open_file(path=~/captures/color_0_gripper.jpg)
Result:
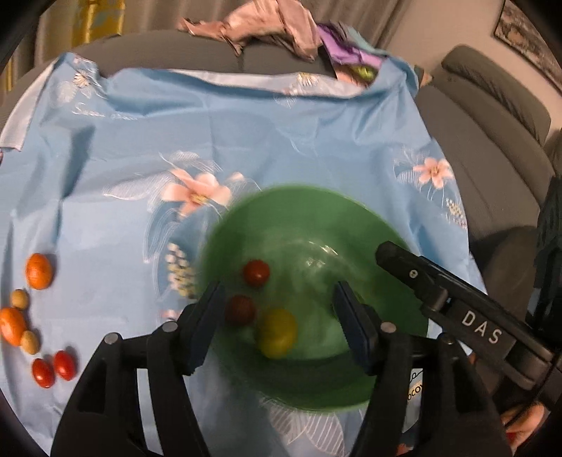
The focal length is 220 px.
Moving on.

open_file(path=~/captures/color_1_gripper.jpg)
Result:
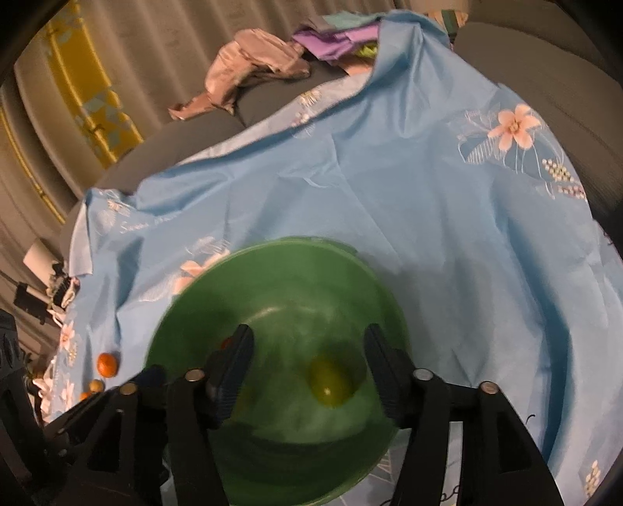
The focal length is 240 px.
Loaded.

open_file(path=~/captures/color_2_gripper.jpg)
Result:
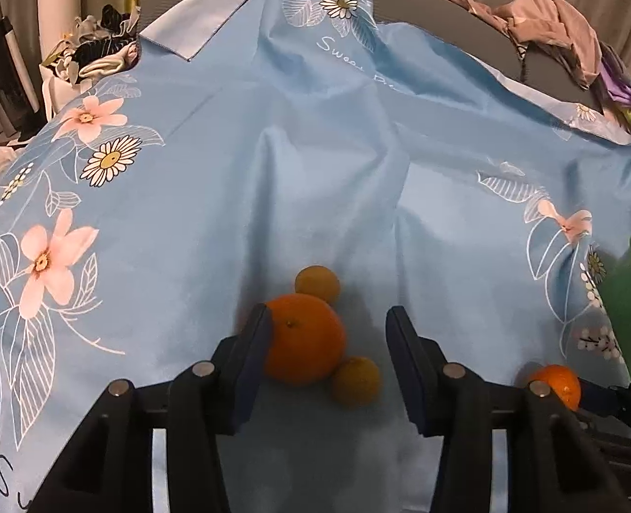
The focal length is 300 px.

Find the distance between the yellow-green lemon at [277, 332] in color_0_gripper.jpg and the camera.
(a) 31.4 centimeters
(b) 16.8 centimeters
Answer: b
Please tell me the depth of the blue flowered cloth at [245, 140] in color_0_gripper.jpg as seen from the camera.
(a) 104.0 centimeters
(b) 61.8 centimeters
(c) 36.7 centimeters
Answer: c
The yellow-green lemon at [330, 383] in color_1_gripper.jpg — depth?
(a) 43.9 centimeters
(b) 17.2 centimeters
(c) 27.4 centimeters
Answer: b
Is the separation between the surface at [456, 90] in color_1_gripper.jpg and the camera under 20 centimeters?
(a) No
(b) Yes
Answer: a
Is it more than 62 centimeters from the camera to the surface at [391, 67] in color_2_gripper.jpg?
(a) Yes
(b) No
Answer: b
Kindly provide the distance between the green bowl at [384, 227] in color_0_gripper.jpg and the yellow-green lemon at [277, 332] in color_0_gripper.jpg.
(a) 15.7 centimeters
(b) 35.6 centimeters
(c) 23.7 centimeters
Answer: a
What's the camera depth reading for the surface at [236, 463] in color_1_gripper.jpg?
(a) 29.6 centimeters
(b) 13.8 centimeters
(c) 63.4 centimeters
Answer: b
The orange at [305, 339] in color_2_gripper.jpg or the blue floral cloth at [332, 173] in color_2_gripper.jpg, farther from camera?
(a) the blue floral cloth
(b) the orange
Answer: a
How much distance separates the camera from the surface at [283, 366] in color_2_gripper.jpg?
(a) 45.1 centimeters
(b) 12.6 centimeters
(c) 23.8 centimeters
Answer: b
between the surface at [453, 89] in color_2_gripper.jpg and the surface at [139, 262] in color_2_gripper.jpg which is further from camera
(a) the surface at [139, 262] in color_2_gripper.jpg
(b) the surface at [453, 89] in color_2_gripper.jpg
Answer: b
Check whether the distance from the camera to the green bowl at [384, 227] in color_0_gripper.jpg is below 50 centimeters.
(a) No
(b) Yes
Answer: b
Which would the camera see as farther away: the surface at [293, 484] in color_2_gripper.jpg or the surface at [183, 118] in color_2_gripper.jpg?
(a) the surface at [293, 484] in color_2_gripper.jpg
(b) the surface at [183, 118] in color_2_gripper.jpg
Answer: b
